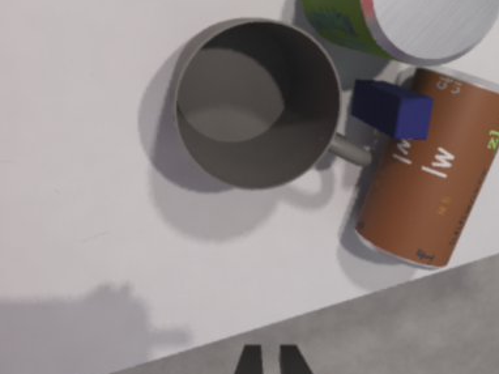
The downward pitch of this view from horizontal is 69 deg.
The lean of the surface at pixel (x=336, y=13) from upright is 0 deg.
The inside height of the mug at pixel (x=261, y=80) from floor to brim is 8.0 cm.
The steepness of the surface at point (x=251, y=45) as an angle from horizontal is 0 deg.
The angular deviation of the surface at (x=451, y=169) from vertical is 77 deg.
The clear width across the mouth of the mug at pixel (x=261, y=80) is 8.5 cm.
